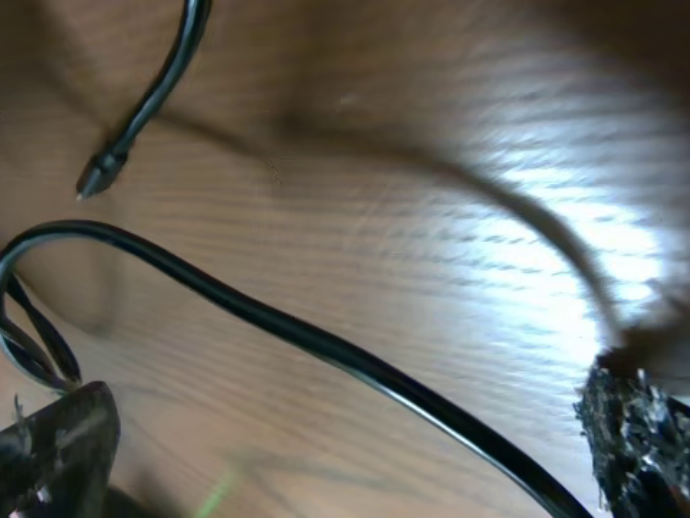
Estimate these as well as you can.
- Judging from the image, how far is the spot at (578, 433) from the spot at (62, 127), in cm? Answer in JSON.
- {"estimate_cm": 17.2}
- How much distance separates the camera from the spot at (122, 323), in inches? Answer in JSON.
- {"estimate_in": 8.2}
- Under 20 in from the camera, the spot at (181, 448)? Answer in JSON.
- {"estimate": true}
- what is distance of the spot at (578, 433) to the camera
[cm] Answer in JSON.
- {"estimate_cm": 10.5}
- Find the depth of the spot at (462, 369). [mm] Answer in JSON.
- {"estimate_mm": 113}
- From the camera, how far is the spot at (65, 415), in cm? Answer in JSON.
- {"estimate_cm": 7.9}
